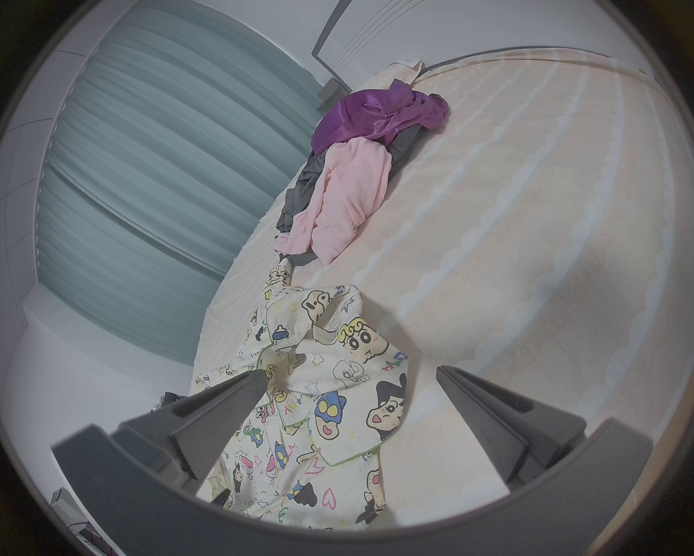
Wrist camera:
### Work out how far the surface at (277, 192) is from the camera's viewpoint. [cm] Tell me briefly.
Around 135.3 cm.

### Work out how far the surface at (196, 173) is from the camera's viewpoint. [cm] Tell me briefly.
Around 103.3 cm.

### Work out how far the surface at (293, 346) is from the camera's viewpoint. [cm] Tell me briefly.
Around 22.7 cm.

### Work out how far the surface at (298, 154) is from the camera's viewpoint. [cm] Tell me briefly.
Around 125.5 cm.

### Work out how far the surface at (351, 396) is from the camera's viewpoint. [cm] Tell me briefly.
Around 13.8 cm.

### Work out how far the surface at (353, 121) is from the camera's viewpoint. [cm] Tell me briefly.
Around 23.7 cm.

